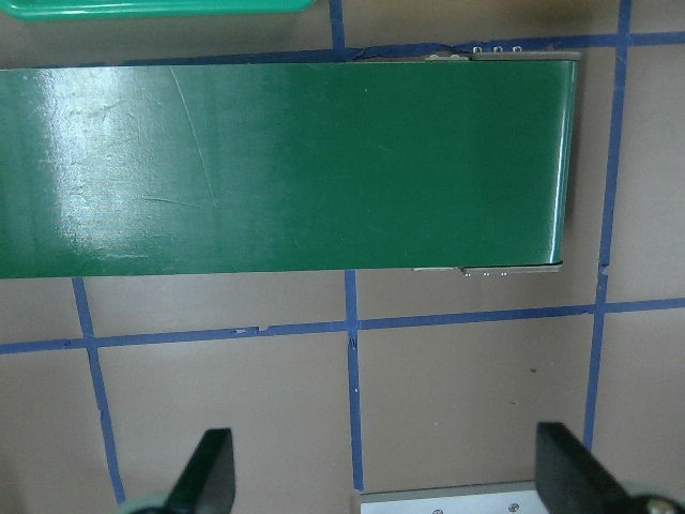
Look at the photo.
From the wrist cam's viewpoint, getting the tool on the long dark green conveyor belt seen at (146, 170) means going up.
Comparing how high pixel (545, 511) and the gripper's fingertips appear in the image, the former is lower.
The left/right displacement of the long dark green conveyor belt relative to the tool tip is 15.6cm left.
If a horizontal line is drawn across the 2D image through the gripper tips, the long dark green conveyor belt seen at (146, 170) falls above it.
